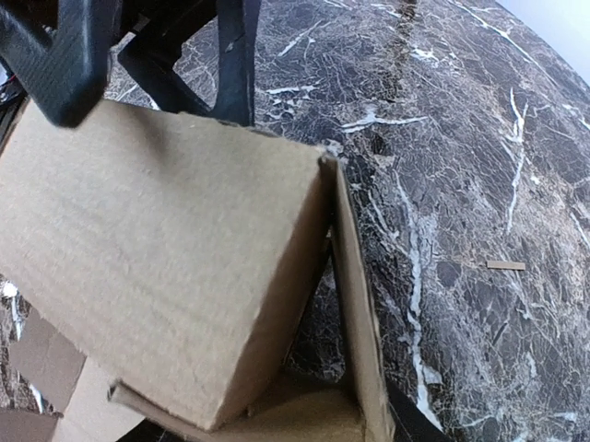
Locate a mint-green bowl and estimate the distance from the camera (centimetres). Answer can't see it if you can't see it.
can't see it
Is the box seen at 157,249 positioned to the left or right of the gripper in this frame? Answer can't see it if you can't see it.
left
